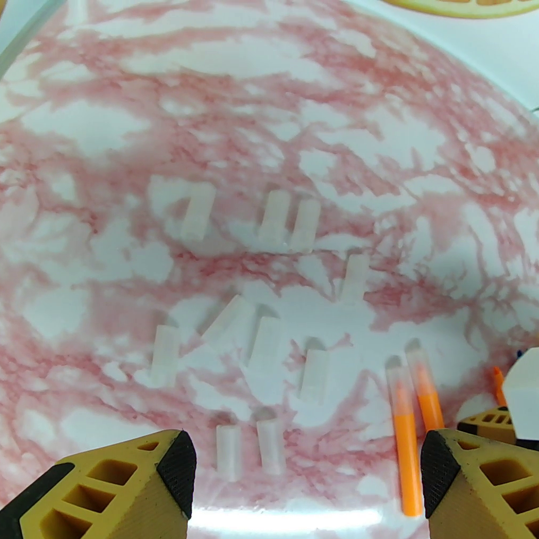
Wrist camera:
how much further does the gripper need to advance to be level with the pen cap @ (396, 374)
1) 13.0cm 2) 2.8cm 3) 6.1cm

1

What direction, left or right, puts the gripper in line with the pen cap @ (396, 374)?
1) left 2) right

2

